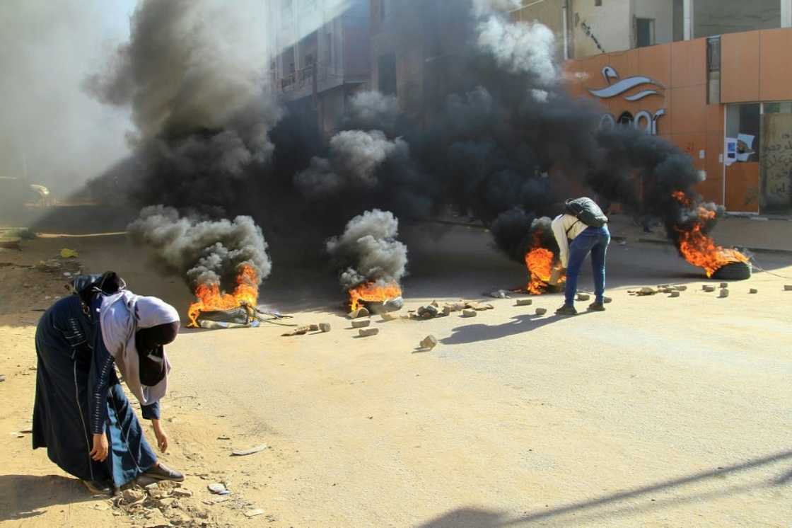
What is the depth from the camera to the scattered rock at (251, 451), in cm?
485.2
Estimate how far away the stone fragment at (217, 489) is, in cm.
422.7
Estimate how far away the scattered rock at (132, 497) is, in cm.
409.0
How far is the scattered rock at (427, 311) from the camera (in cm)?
919.5
